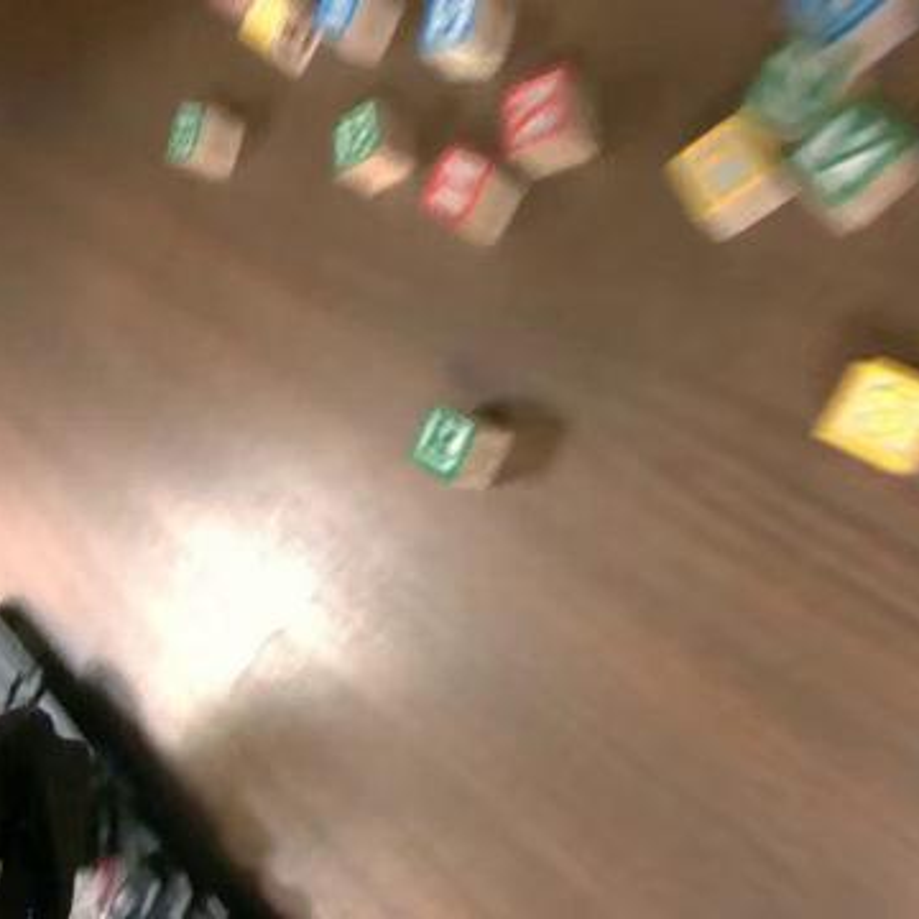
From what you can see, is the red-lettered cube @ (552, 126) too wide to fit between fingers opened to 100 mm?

No.

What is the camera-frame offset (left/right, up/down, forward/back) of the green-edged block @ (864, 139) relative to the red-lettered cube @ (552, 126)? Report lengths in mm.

right 103, down 33, back 73

